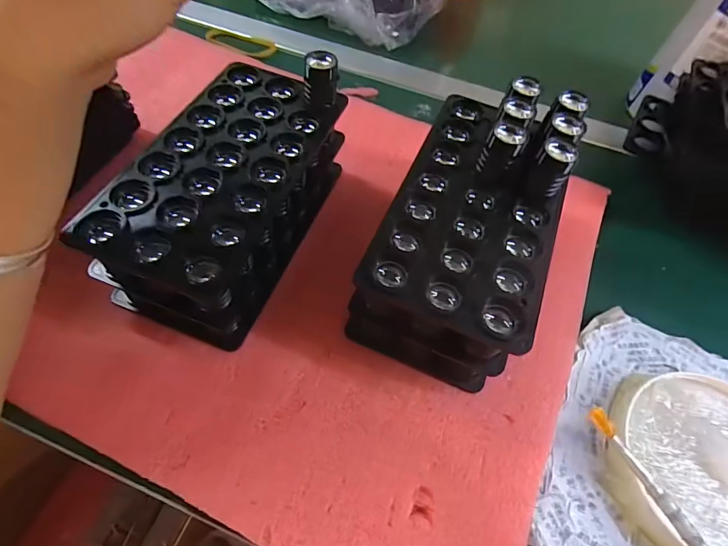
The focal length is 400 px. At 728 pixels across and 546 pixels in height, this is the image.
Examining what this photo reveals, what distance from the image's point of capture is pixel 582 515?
0.241 m

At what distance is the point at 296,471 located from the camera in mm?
230

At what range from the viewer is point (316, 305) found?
0.952 feet

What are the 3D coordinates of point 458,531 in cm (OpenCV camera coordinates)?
(5.3, 14.6, 22.3)

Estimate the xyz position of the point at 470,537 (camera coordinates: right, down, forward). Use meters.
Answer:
(0.059, 0.148, 0.222)

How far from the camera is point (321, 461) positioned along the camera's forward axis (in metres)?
0.235

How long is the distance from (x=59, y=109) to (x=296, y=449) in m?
0.212

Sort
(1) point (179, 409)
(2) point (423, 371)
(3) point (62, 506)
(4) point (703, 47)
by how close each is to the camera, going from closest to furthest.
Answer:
(1) point (179, 409) < (2) point (423, 371) < (4) point (703, 47) < (3) point (62, 506)

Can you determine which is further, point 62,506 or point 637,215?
point 62,506

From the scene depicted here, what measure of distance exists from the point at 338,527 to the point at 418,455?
0.202 ft

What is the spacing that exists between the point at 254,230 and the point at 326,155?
11.2cm

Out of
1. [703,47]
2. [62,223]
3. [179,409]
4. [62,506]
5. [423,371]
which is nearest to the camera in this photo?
[62,223]

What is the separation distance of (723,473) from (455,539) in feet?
0.569

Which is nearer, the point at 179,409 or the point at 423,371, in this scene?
the point at 179,409

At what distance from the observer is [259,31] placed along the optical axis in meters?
0.483

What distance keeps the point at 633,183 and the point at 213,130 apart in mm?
402

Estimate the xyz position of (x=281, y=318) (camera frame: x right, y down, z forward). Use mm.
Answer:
(-59, 32, 281)

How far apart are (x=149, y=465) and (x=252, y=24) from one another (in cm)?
48.6

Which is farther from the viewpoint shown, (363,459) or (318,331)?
(318,331)

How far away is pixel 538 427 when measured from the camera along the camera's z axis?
259 mm

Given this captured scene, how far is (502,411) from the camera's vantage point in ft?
0.863

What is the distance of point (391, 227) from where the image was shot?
0.247m

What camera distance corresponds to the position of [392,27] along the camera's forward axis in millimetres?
481
